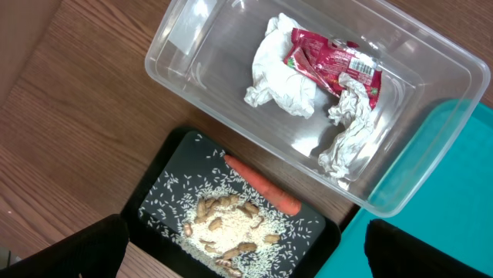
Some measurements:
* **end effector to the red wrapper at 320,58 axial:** 9.9 inches
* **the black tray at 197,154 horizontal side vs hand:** Left
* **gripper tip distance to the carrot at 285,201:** 10.2 inches
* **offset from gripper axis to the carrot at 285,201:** Right by 2.1 inches, down by 6.1 inches
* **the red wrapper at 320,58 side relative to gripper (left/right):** Right
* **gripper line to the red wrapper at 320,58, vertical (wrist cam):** Up by 1.1 inches
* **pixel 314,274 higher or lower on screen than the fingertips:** Lower
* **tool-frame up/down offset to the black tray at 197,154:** Down by 4.3 inches
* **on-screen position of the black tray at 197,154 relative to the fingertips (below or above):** Above
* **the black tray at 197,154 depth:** 14.7 inches
